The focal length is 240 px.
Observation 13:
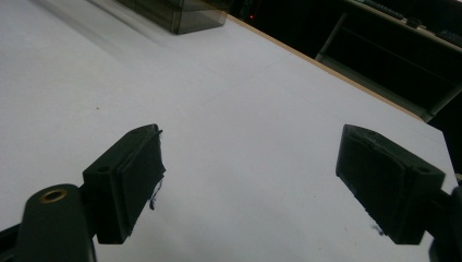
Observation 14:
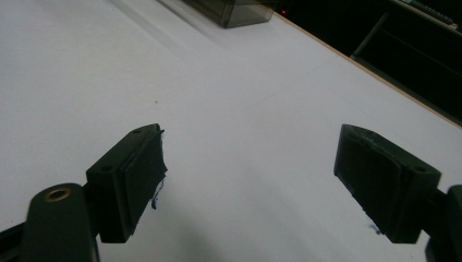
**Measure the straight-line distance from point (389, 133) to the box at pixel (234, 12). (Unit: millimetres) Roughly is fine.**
256 millimetres

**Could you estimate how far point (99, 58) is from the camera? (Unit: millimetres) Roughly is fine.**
204 millimetres

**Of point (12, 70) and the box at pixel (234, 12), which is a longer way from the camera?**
The box at pixel (234, 12)

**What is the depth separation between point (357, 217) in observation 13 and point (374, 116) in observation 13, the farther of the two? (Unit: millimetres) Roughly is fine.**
159 millimetres

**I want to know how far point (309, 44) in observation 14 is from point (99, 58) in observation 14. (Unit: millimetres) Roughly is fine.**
342 millimetres

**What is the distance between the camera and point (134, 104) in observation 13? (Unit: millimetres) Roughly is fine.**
211 millimetres

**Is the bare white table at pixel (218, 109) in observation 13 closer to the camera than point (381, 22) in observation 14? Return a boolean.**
True

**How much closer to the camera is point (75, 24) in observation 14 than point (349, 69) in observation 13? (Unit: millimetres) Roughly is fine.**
1306 millimetres

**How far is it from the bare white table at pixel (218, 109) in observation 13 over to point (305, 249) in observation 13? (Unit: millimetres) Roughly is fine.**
147 millimetres

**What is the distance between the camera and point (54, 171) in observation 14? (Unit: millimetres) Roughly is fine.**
126 millimetres

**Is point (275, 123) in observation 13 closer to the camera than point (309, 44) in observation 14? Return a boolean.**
True

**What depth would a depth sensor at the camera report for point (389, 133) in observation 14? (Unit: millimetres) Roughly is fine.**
284 millimetres

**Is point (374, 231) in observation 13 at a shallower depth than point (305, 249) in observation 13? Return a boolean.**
False

